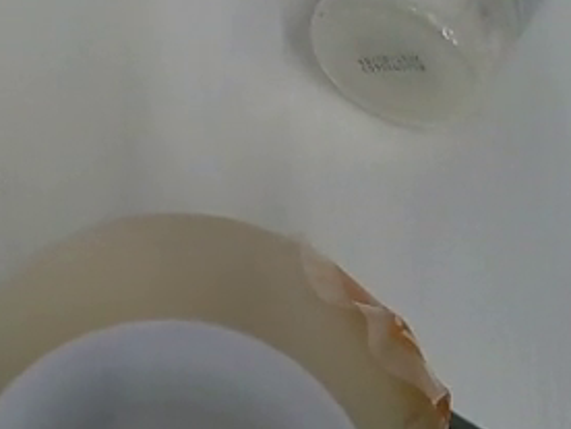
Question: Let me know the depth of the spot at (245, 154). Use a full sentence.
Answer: Relative to the camera, the spot at (245, 154) sits at a depth of 23.2cm.

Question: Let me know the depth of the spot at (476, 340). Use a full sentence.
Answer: Relative to the camera, the spot at (476, 340) sits at a depth of 22.7cm.

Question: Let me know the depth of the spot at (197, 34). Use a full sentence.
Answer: Relative to the camera, the spot at (197, 34) sits at a depth of 23.9cm.

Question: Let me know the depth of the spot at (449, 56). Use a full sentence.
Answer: Relative to the camera, the spot at (449, 56) sits at a depth of 20.5cm.

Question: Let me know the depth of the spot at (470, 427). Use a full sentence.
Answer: Relative to the camera, the spot at (470, 427) sits at a depth of 12.7cm.

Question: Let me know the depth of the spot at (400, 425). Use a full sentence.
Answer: Relative to the camera, the spot at (400, 425) sits at a depth of 9.8cm.

